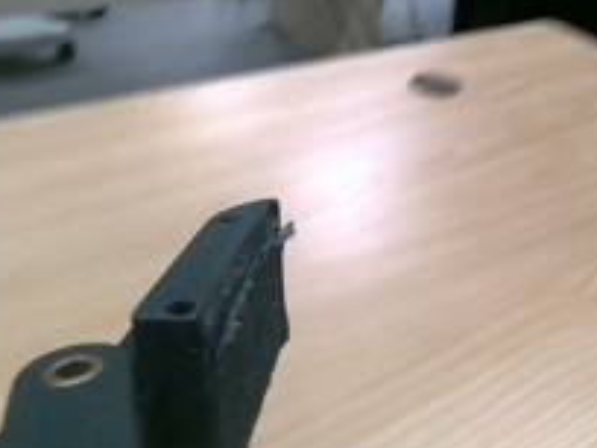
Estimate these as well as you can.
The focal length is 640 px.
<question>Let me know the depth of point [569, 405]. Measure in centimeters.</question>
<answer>29.8 cm</answer>
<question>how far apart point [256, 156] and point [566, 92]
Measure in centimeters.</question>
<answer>31.2 cm</answer>
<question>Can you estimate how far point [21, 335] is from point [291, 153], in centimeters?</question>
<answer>21.4 cm</answer>
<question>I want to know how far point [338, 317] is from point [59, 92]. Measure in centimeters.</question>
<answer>157.3 cm</answer>
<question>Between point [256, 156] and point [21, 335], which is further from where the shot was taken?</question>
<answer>Point [256, 156]</answer>
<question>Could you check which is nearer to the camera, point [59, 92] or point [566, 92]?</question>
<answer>Point [566, 92]</answer>
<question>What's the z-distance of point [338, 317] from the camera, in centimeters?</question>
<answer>34.5 cm</answer>
